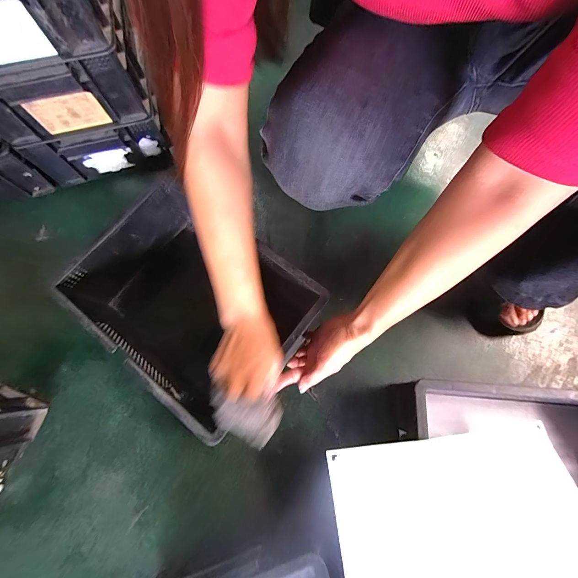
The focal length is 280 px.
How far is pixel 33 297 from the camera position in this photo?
0.524m

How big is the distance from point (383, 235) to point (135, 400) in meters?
0.535

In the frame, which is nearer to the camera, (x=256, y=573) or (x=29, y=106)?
(x=256, y=573)

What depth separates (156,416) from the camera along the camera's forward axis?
459 millimetres

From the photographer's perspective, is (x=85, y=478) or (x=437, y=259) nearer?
(x=437, y=259)

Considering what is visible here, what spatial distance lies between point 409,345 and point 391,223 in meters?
0.239

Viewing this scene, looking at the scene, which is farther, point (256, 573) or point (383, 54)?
point (256, 573)

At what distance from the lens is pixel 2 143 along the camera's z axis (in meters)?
0.463

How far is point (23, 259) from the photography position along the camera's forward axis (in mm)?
535

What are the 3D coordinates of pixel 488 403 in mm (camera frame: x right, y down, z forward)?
(311, 178, 441)

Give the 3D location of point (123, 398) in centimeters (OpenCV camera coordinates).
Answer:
(-27.7, 18.4, 47.3)

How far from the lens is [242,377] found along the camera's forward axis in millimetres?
310

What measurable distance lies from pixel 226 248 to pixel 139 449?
370 mm

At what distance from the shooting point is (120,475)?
0.439 meters

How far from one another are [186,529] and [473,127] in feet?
2.818

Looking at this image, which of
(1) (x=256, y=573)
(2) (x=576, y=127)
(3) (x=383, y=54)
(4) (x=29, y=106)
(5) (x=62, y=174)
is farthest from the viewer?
(5) (x=62, y=174)

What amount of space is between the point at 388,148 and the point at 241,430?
0.317 metres

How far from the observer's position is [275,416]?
0.328 meters

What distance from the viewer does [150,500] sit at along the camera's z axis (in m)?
0.428

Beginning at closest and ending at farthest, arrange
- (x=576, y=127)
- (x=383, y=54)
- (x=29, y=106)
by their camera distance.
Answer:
(x=576, y=127)
(x=383, y=54)
(x=29, y=106)

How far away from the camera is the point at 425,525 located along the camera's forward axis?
36.2 cm

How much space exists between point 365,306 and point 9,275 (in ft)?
2.098

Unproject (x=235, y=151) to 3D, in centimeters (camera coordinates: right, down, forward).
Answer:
(-5.5, -14.3, 29.3)
